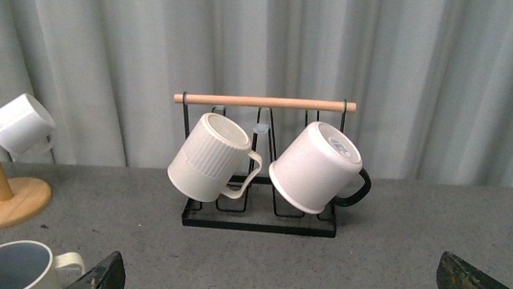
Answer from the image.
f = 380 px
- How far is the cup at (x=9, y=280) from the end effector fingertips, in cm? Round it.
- The gap is 39 centimetres.
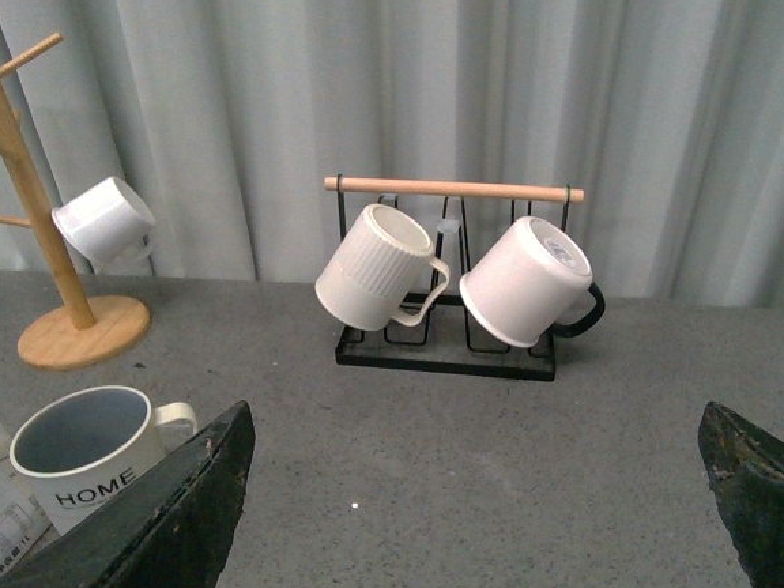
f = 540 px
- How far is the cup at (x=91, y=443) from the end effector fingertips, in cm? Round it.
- The gap is 39 centimetres.
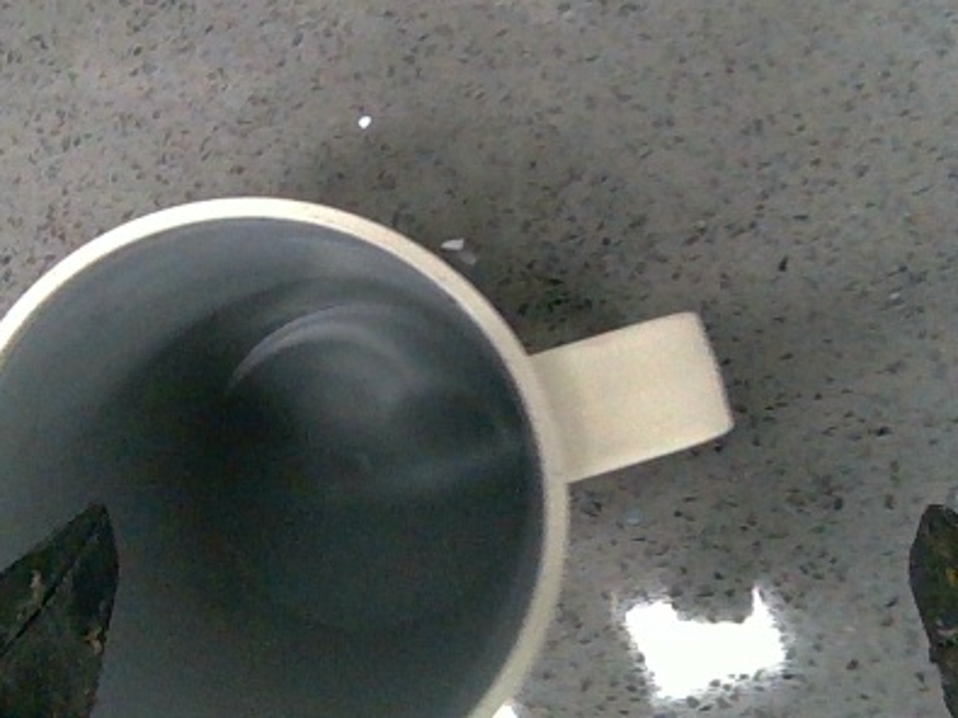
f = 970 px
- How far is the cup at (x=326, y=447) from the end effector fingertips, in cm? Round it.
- The gap is 12 centimetres.
